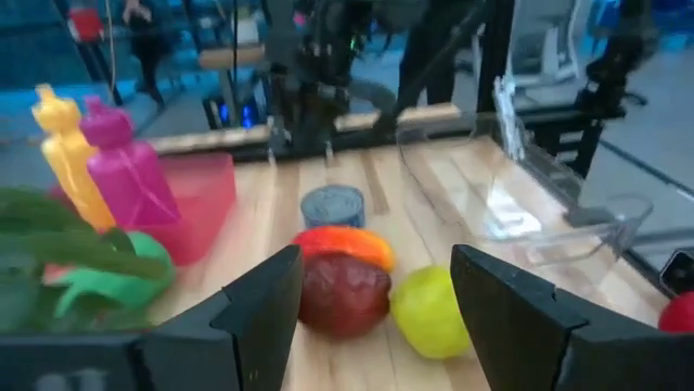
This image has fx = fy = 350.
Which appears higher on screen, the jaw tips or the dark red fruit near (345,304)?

the jaw tips

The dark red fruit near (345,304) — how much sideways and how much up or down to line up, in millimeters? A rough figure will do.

left 14; down 131

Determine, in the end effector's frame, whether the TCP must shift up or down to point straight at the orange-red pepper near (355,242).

down

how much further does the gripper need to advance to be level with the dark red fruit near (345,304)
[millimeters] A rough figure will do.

153

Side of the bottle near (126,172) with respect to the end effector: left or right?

left

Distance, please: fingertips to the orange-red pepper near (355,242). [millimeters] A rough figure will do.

261

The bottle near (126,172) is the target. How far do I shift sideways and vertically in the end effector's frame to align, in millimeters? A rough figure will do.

left 261; down 50

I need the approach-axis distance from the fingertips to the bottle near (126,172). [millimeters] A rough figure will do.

279

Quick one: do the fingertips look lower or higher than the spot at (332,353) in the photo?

higher

